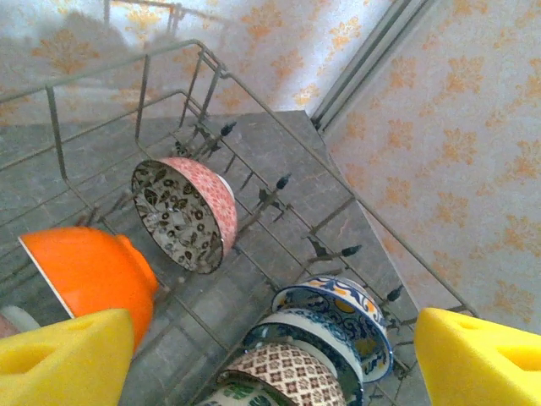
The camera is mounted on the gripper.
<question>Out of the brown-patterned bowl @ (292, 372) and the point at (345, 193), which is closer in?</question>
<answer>The brown-patterned bowl @ (292, 372)</answer>
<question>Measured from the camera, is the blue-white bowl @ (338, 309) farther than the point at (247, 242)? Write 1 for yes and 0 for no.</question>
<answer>0</answer>
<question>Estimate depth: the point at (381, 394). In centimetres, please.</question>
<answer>About 39.7 centimetres</answer>
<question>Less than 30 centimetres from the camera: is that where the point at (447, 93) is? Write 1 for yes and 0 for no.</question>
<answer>0</answer>
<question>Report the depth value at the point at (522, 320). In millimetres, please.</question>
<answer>About 434 millimetres</answer>
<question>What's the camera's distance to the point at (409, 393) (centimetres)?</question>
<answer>About 41.6 centimetres</answer>
